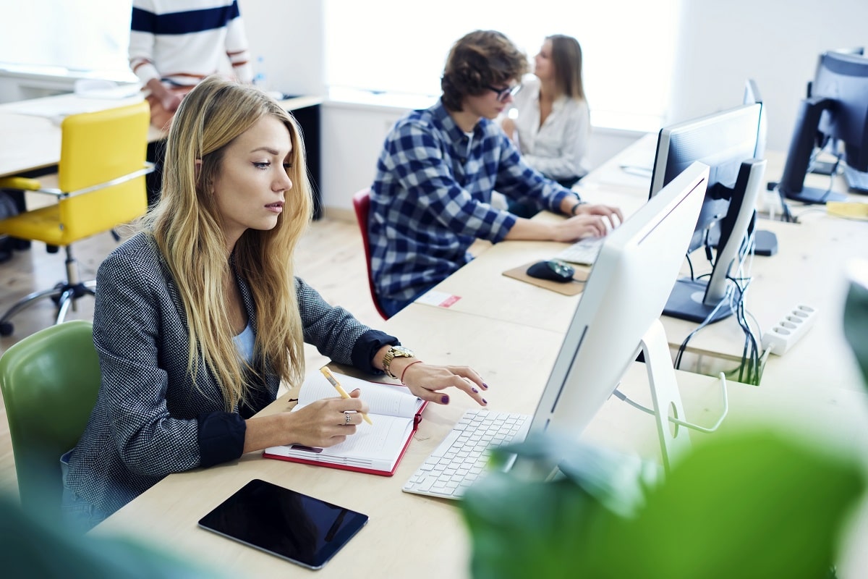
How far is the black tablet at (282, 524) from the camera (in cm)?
107.2
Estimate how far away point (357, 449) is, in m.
1.303
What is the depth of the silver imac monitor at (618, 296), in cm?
84.4
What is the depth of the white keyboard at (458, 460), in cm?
126.1
